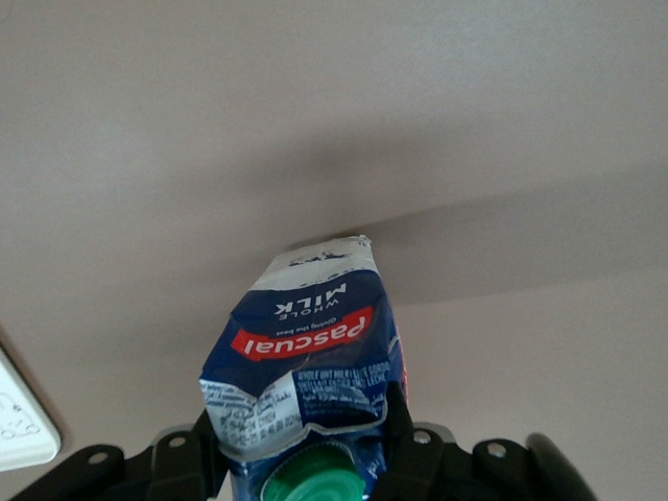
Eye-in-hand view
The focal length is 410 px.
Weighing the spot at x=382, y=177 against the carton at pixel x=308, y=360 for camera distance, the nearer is the carton at pixel x=308, y=360.
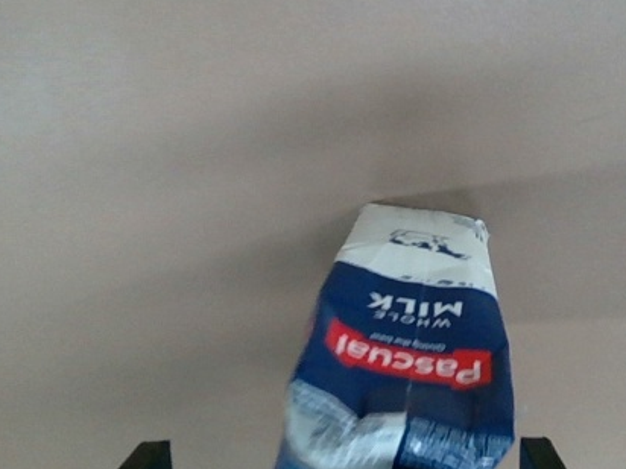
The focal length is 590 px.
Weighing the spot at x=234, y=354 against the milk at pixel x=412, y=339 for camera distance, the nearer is the milk at pixel x=412, y=339.
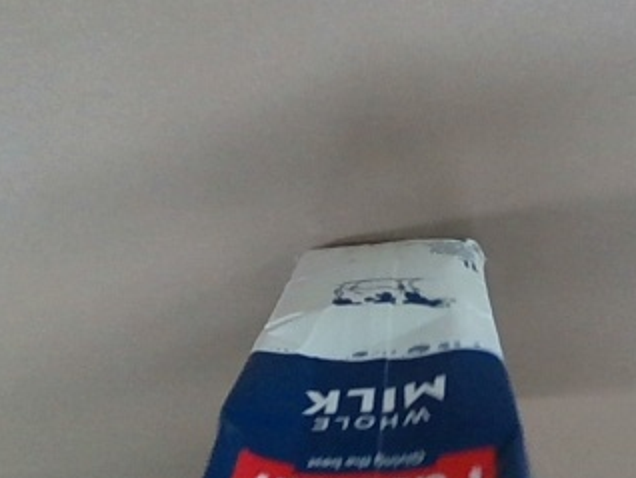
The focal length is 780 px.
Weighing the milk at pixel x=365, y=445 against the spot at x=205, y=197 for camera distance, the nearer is the milk at pixel x=365, y=445.
